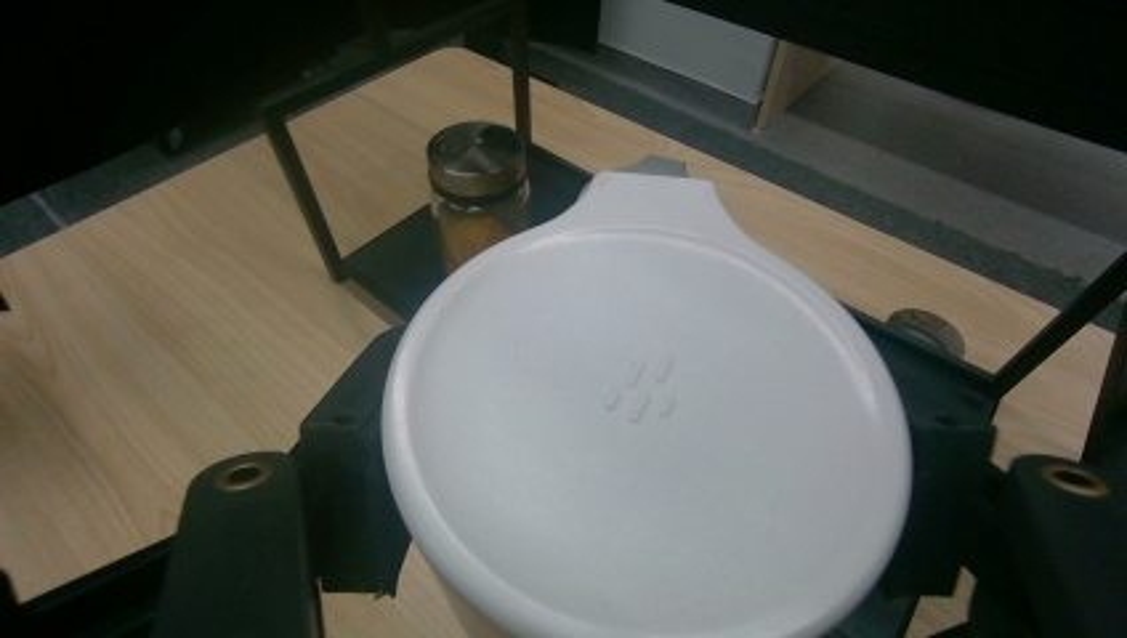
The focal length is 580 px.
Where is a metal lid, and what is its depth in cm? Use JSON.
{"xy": [474, 152], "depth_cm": 32.9}
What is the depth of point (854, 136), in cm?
168.9
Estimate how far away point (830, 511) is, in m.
0.066
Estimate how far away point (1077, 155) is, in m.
1.634
